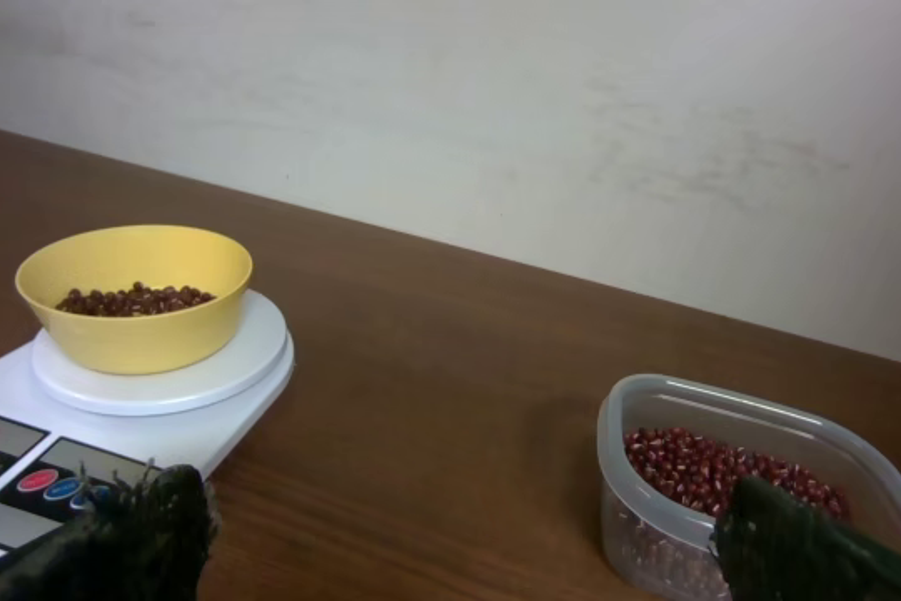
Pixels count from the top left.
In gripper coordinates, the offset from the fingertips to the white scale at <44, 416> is 22.8 centimeters left, 10.4 centimeters down and 16.0 centimeters forward.
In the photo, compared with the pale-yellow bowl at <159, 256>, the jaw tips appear lower.
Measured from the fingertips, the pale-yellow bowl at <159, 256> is 35.0 centimeters away.
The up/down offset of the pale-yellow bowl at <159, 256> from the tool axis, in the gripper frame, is 5.4 centimeters down.
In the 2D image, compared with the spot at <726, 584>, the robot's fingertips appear higher.
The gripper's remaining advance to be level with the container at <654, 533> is 11.1 centimeters.
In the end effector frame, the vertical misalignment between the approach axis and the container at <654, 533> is 13.1 centimeters down.
